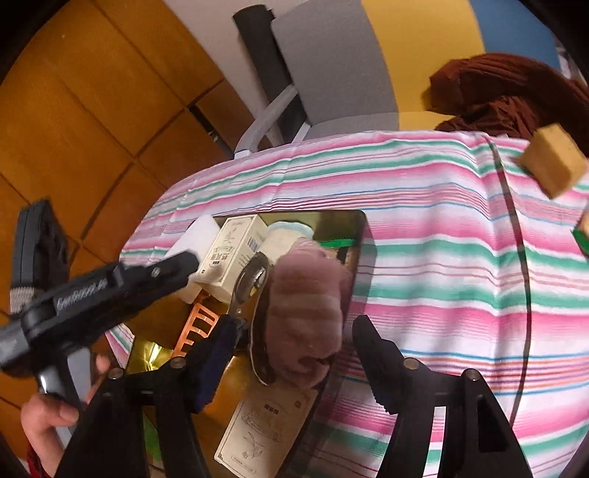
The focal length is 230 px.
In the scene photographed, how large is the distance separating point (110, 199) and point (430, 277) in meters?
0.905

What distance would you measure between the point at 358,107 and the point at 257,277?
0.810 metres

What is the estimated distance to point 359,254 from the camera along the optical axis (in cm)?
16.7

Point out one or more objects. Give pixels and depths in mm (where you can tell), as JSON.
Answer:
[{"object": "gold tin", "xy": [359, 235], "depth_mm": 177}, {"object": "striped cloth", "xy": [442, 257], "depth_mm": 172}, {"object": "tan sponge cube", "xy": [554, 164]}, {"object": "fuzzy pink slipper", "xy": [306, 309], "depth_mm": 144}]

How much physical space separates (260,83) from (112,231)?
1.040 metres

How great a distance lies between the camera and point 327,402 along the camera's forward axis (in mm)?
138

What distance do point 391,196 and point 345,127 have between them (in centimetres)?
62.7

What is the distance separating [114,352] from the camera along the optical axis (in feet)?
1.166

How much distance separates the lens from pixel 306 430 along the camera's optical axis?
11.4 centimetres

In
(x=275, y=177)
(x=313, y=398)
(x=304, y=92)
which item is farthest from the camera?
(x=304, y=92)

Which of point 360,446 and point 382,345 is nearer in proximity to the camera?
point 382,345

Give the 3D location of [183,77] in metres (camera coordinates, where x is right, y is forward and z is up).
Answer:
(-0.537, 0.743, 0.876)

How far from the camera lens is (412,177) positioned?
237 mm

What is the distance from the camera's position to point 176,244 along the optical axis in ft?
0.759

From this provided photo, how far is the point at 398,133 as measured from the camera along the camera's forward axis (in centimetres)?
29.1

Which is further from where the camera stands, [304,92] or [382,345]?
[304,92]

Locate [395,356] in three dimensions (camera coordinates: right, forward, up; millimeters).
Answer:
(41, 78, -40)

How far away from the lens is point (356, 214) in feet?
0.619
